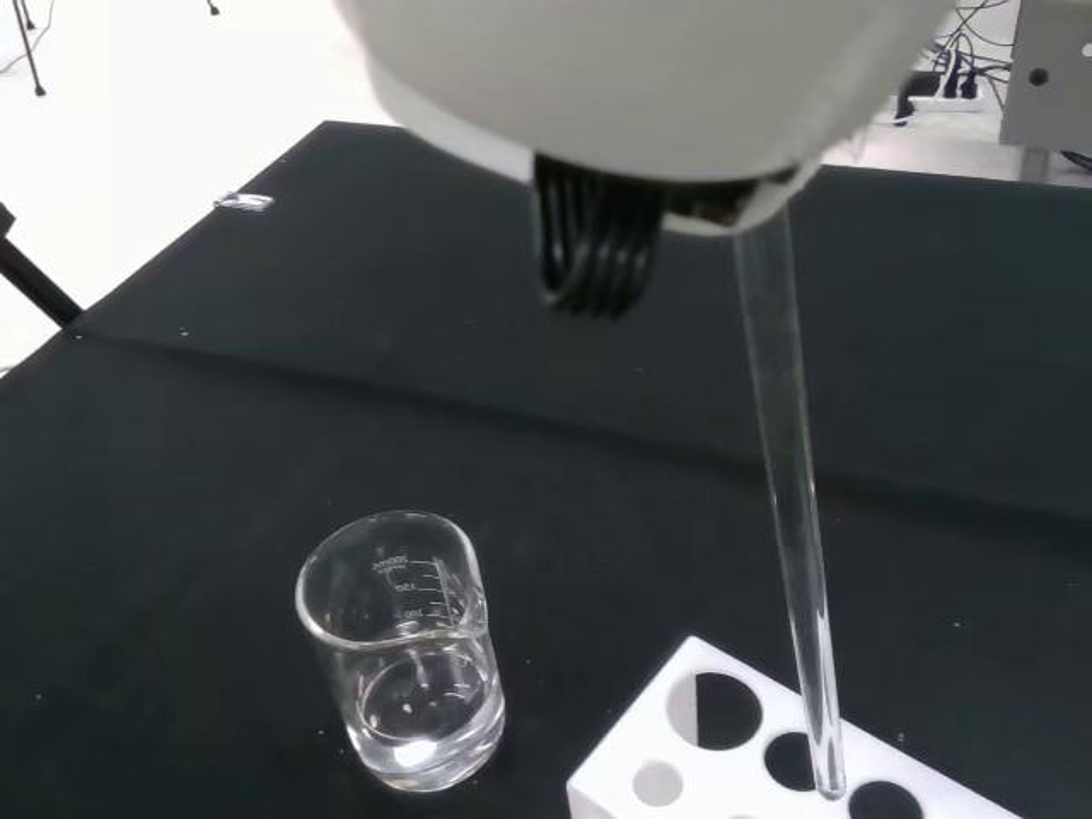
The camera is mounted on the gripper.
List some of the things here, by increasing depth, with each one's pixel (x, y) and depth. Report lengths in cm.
clear glass beaker: [393, 604], 43.9 cm
white power strip: [922, 104], 249.9 cm

